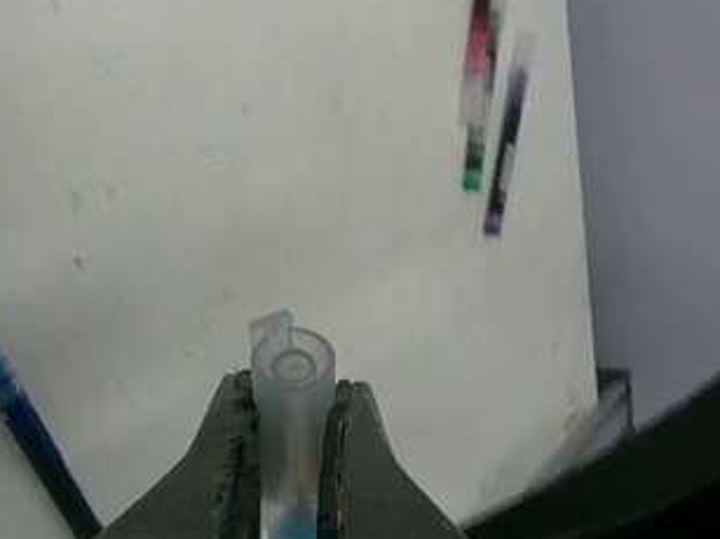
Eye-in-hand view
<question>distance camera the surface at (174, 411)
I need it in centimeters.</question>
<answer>Looks like 34.4 centimeters.</answer>
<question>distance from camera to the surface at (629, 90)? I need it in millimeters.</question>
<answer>About 698 millimeters.</answer>
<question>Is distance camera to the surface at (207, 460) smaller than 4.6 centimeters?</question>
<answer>No.</answer>
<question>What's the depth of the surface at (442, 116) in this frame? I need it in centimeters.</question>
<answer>I'd say 50.7 centimeters.</answer>
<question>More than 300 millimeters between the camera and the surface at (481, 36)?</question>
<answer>Yes.</answer>
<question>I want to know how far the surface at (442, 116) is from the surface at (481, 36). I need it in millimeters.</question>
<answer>Straight line: 63 millimeters.</answer>
